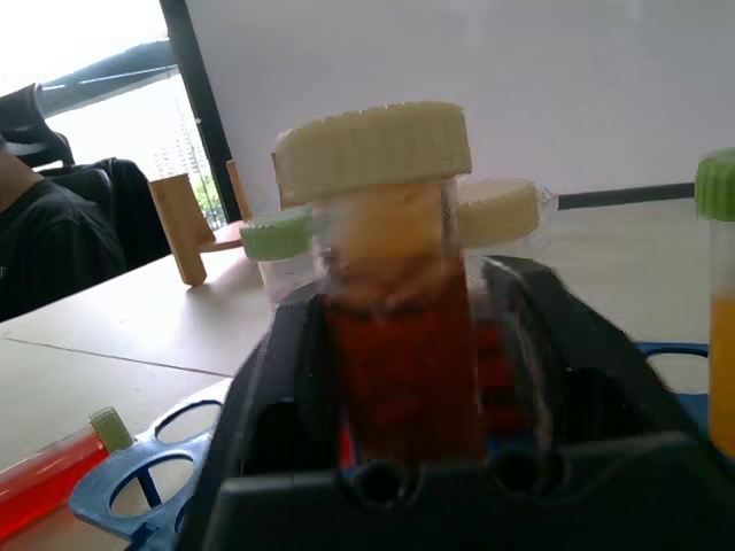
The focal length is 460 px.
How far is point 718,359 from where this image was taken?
0.350 feet

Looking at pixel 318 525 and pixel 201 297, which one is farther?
pixel 201 297

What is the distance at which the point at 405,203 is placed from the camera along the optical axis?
73mm

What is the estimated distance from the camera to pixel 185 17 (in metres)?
1.020

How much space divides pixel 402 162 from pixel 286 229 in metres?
0.089

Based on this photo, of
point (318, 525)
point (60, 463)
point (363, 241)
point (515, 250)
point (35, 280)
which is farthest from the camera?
point (35, 280)

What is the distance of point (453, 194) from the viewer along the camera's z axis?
8.0cm

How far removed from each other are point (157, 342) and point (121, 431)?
0.201 meters

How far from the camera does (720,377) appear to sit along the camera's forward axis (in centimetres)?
10.7

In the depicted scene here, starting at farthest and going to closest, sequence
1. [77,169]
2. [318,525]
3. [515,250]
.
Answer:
[77,169] > [515,250] > [318,525]

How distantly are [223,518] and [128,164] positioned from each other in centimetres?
128.6

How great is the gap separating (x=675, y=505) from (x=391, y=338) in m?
0.045

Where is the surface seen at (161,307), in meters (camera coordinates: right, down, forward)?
(-0.240, 0.037, 0.538)

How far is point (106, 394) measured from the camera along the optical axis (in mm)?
350

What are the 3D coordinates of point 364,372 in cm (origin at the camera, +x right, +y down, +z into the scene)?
(0.1, 1.8, 8.2)

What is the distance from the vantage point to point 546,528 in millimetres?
49

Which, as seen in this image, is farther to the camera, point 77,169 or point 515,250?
point 77,169

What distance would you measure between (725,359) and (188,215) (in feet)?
1.898

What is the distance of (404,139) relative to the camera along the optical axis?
0.232ft

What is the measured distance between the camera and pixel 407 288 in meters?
0.077

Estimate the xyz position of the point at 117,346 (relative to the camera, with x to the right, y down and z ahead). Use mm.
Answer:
(-242, 70, 445)

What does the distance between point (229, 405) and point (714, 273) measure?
11.0 centimetres

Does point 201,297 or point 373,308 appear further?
point 201,297
